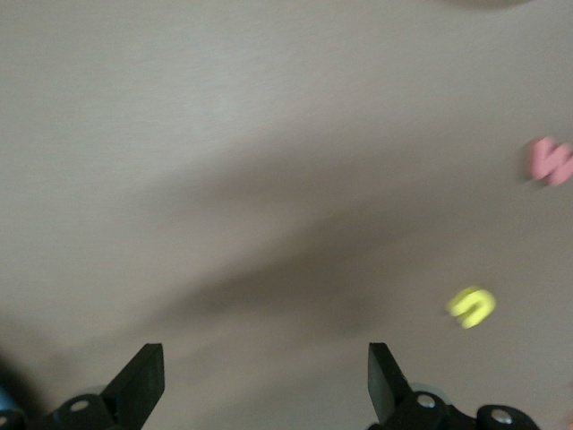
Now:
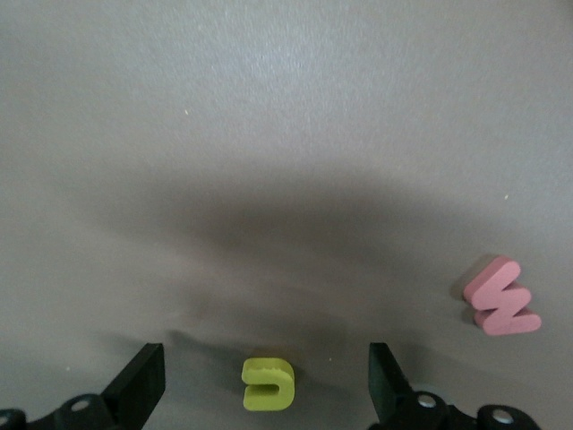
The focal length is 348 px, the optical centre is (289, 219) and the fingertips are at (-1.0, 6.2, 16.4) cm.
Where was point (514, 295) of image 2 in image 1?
[556, 154]
